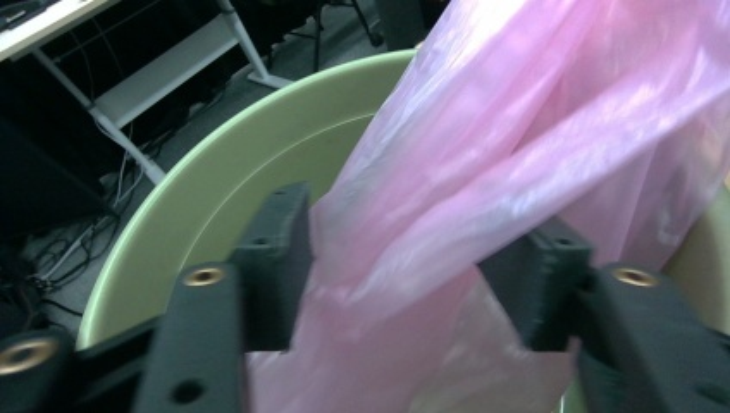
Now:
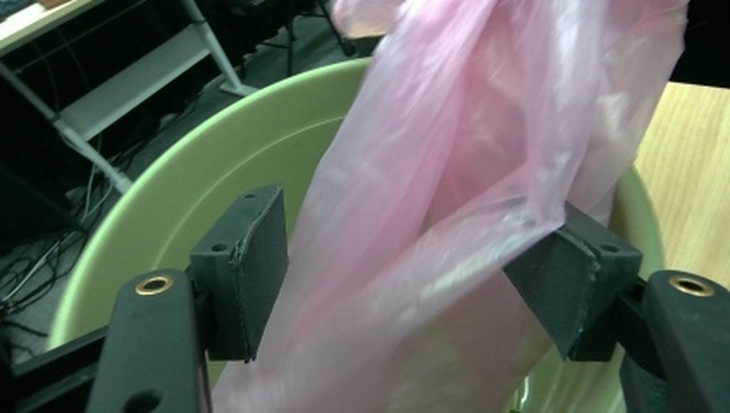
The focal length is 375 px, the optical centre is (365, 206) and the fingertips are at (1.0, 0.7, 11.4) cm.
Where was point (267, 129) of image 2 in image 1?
[298, 125]
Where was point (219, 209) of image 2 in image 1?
[248, 204]
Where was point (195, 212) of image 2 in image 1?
[224, 208]
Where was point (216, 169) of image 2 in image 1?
[245, 165]
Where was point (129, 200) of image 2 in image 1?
[162, 190]
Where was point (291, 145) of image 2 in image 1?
[321, 141]
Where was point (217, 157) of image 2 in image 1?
[247, 152]
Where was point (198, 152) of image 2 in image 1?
[228, 147]
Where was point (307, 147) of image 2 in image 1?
[336, 144]
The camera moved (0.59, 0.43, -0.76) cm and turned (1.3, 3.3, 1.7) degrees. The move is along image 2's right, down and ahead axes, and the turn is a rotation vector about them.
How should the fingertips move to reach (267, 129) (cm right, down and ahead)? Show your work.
Same point in image 1: (298, 125)
Lens distortion: small
Without the rotation = (298, 125) rotated by (-1.3, -3.3, -1.7) degrees = (274, 135)
Disparity in x = 274 − 267 = 7 px, too small to triangulate
Estimated depth ≈ 22.4 cm
Right of the camera = (x − centre x) × depth ÷ focal length = (267 − 365) × 22.4 ÷ 375 = -5.9 cm
Down from the camera = (y − centre y) × depth ÷ focal length = (129 − 206) × 22.4 ÷ 375 = -4.6 cm
From the fingertips = (right, down, depth) − fingertips = (-5.9, -4.6, 22.4) − (1.0, 0.7, 11.4) = (-6.9, -5.3, 11.0) cm
Between the fingers? no
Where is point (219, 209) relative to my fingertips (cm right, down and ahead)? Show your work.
Same point in image 1: (248, 204)
Lens distortion: small
Without the rotation = (248, 204) rotated by (-1.3, -3.3, -1.7) degrees = (224, 216)
Disparity in y = 216 − 209 = 7 px, too small to triangulate
Estimated depth ≈ 22.0 cm
Right of the camera = (x − centre x) × depth ÷ focal length = (219 − 365) × 22.0 ÷ 375 = -8.6 cm
Down from the camera = (y − centre y) × depth ÷ focal length = (209 − 206) × 22.0 ÷ 375 = 0.2 cm
From the fingertips = (right, down, depth) − fingertips = (-8.6, 0.2, 22.0) − (1.0, 0.7, 11.4) = (-9.6, -0.5, 10.6) cm
Between the fingers? no
